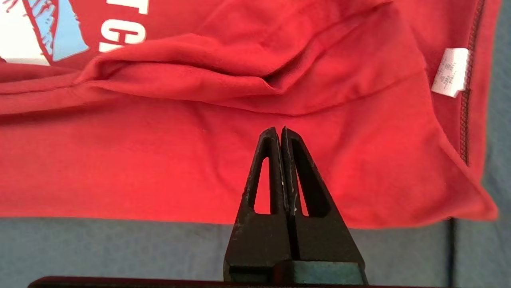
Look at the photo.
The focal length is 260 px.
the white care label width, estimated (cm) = 1.7
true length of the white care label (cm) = 2.9
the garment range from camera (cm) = 15.3
